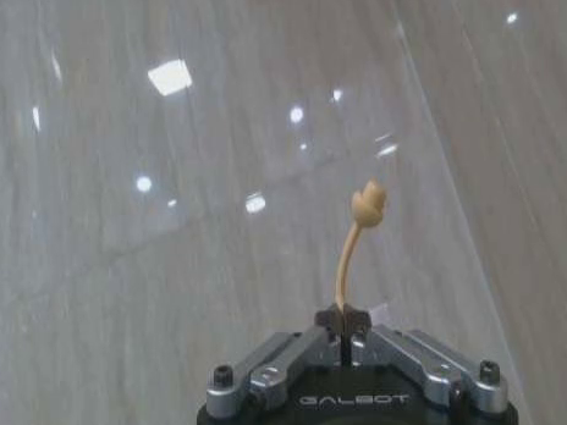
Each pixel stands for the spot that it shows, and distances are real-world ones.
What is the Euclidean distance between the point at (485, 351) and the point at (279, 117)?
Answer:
approx 0.543 m
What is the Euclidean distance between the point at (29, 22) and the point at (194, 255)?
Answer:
approx 0.628 m
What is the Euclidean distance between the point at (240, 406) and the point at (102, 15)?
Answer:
approx 1.037 m
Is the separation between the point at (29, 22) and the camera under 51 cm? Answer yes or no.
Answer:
no
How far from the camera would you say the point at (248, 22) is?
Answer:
It's 0.912 m away.
